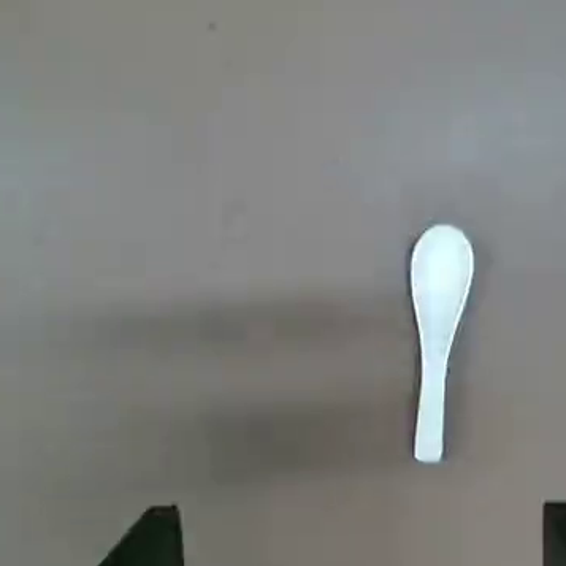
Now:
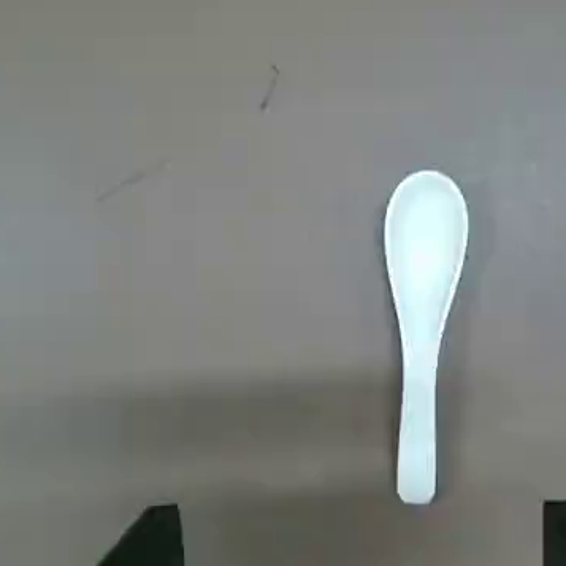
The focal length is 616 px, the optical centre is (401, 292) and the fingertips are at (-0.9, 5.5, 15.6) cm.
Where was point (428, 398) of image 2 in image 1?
[439, 394]
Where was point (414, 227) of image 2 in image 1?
[434, 269]
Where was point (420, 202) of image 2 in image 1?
[438, 249]
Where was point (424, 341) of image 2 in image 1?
[437, 352]
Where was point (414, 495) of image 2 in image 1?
[426, 454]
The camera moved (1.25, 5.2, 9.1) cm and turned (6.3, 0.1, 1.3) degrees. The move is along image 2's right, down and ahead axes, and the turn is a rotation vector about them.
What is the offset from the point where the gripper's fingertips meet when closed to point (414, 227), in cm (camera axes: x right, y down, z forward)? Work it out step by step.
Match in image 1: (434, 269)
Lens distortion: small
Without the rotation = (434, 269) rotated by (-6.3, -0.1, -1.3) degrees = (433, 336)
Shift in y = 336 - 227 = 109 px
Pixels from centre = 336 - 292 = 44 px
Depth = (focal length * move down - pixels from centre * move ahead) / shift = (616 * 5.2 - 44 * 9.1) / 109 = (3203.2 - 400.4) / 109 = 2802.8 / 109 = 25.7 cm
Right of the camera = (x - centre x) * depth / focal length = (414 - 401) * 25.7 / 616 = 0.5 cm
Down from the camera = (y - centre y) * depth / focal length = (227 - 292) * 25.7 / 616 = -2.7 cm
Offset = (right, down, depth) - fingertips = (0.5, -2.7, 25.7) - (-0.9, 5.5, 15.6) = (1.4, -8.2, 10.1) cm
Would closing now pinch that exact spot? no
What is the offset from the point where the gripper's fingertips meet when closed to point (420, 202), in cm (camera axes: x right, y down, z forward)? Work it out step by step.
Match in image 1: (438, 249)
Lens distortion: small
Without the rotation = (438, 249) rotated by (-6.3, -0.1, -1.3) degrees = (437, 316)
Shift in y = 316 - 202 = 114 px
Pixels from centre = 316 - 292 = 24 px
Depth = (focal length * move down - pixels from centre * move ahead) / shift = (616 * 5.2 - 24 * 9.1) / 114 = (3203.2 - 218.4) / 114 = 2984.8 / 114 = 26.2 cm
Right of the camera = (x - centre x) * depth / focal length = (420 - 401) * 26.2 / 616 = 0.8 cm
Down from the camera = (y - centre y) * depth / focal length = (202 - 292) * 26.2 / 616 = -3.8 cm
Offset = (right, down, depth) - fingertips = (0.8, -3.8, 26.2) - (-0.9, 5.5, 15.6) = (1.7, -9.3, 10.6) cm
Would closing now pinch that exact spot? no
